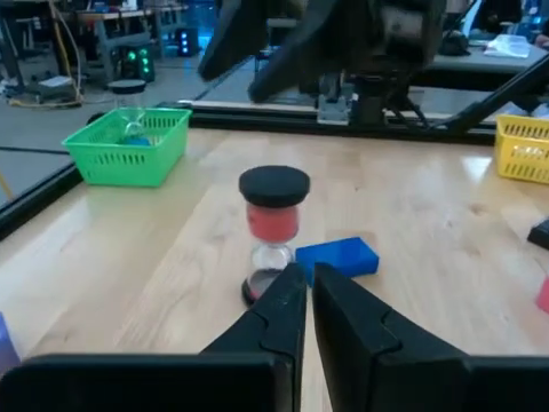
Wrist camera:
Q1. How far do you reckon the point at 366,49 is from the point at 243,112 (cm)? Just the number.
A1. 45.6

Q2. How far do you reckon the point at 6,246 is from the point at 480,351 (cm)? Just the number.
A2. 39.6

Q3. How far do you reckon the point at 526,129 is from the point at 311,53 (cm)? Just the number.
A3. 46.4

